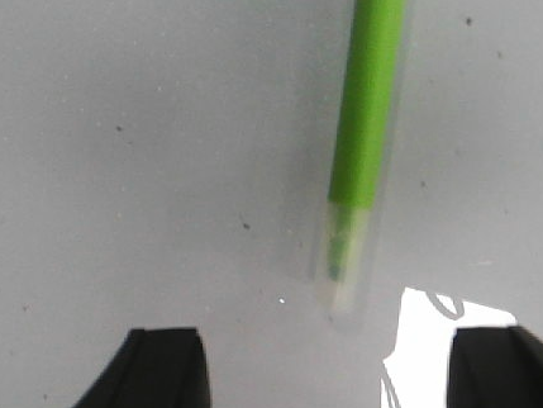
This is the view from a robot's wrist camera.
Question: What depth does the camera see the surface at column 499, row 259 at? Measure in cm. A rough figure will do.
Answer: 21cm

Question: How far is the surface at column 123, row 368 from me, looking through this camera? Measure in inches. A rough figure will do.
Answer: 4in

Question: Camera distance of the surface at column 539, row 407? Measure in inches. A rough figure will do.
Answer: 3in

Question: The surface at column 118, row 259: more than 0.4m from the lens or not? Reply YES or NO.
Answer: NO

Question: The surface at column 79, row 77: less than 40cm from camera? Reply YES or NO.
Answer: YES

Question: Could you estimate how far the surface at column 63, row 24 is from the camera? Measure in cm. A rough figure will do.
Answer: 23cm

